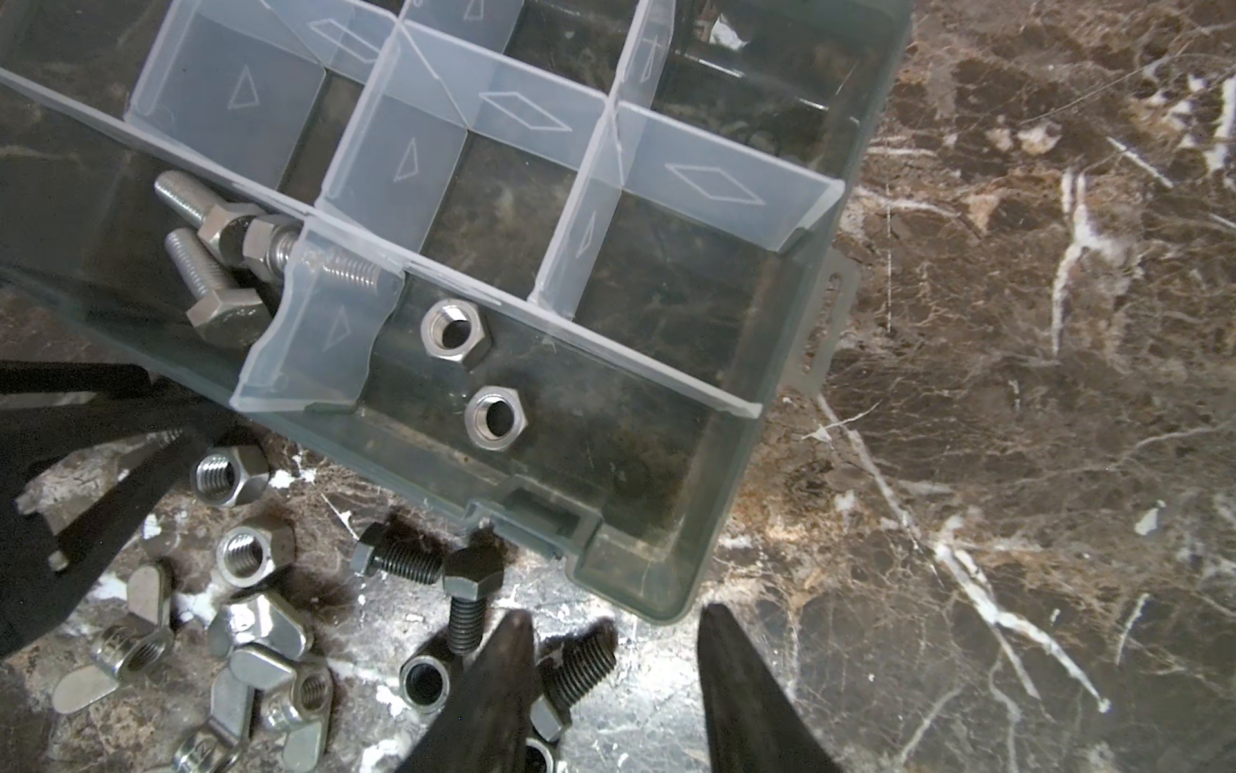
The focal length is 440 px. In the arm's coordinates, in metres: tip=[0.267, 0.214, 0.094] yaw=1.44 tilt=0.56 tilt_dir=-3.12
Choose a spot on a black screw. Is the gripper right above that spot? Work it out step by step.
Black screw: pixel (578, 668)
Going straight down, the gripper lands at: (632, 534)
Error right in the picture ≈ -0.021 m
Error up in the picture ≈ -0.045 m
Picture right, in the arm's axes = (cos(yaw), sin(yaw)) = (cos(1.44), sin(1.44)) = (0.130, 0.991)
Picture up, in the arm's axes = (-sin(yaw), cos(yaw)) = (-0.991, 0.130)
Move = error right × picture right + error up × picture up = -0.021 × (0.130, 0.991) + (-0.045) × (-0.991, 0.130) = (0.042, -0.027) m
Target = tip + move = (0.267, 0.214) + (0.042, -0.027) = (0.309, 0.187) m
Length of the move = √(0.042² + (-0.027)²) = 0.050 m
Lined up (within 0.02 m)? 0.050 ≥ 0.02, so no
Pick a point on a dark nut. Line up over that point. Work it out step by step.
Dark nut: pixel (425, 683)
Going straight down, the gripper lands at: (632, 534)
Error right in the picture ≈ -0.083 m
Error up in the picture ≈ -0.055 m
Picture right, in the arm's axes = (cos(yaw), sin(yaw)) = (cos(1.44), sin(1.44)) = (0.130, 0.991)
Picture up, in the arm's axes = (-sin(yaw), cos(yaw)) = (-0.991, 0.130)
Move = error right × picture right + error up × picture up = -0.083 × (0.130, 0.991) + (-0.055) × (-0.991, 0.130) = (0.044, -0.089) m
Target = tip + move = (0.267, 0.214) + (0.044, -0.089) = (0.311, 0.125) m
Length of the move = √(0.044² + (-0.089)²) = 0.099 m
Already lined up (within 0.02 m)? 0.099 ≥ 0.02, so no
